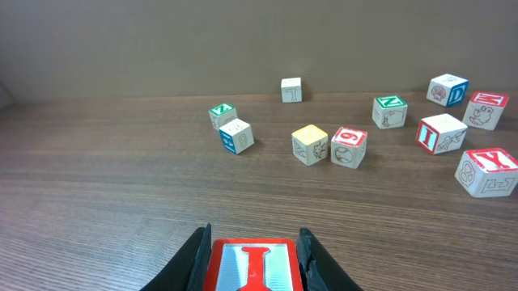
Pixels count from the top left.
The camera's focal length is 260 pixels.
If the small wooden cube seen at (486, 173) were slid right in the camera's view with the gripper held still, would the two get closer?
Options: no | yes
no

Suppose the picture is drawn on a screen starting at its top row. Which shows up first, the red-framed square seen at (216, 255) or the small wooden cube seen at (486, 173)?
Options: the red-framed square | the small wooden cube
the small wooden cube

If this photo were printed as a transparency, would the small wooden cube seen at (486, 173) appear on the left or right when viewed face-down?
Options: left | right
left

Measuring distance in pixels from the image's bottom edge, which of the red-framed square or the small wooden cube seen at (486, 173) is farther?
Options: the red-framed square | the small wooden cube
the small wooden cube

